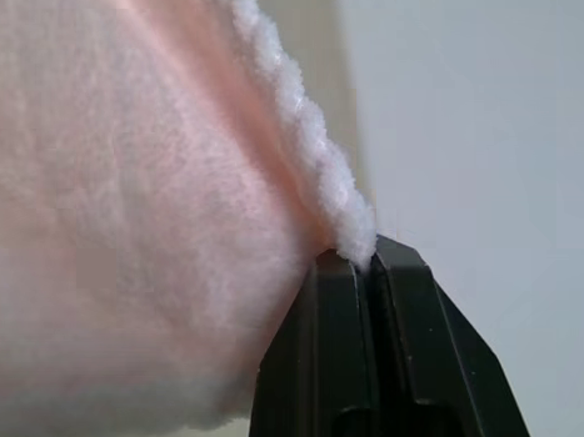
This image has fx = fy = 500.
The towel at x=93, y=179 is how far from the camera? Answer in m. 0.091
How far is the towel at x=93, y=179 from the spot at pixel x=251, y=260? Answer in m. 0.033
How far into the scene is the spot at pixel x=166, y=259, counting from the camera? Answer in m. 0.090
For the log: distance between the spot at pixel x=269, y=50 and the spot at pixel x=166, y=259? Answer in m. 0.041
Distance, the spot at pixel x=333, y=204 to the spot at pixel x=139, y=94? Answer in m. 0.041
